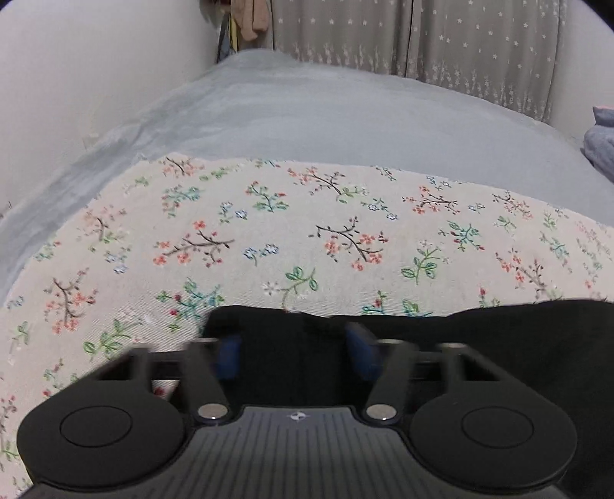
Tell me how far into the scene pixel [468, 254] sits, measured from the camera.
a: 0.38 metres
b: 0.19 metres
b
How much distance separates the camera from pixel [180, 229]?
a: 0.34 metres
b: 0.20 metres
c: 0.12 metres
b
camera to pixel [273, 42] distance pls
a: 1.46 metres
b: 0.67 metres
c: 0.99 metres
a
How far does pixel [376, 39] lie from the point of view of this shot?
a: 0.15 metres
b: 0.64 metres
c: 1.33 metres
d: 0.31 metres
c
how far is it pixel [273, 42] to pixel [123, 58]
a: 0.48 metres
b: 1.01 metres
b
Is pixel [279, 36] set back farther from the camera than pixel [123, 58]?
a: No
b: Yes
b
How far away from the viewer does pixel [177, 74] sit?
a: 1.23 metres
b: 0.17 metres
c: 0.33 metres
d: 0.64 metres
a
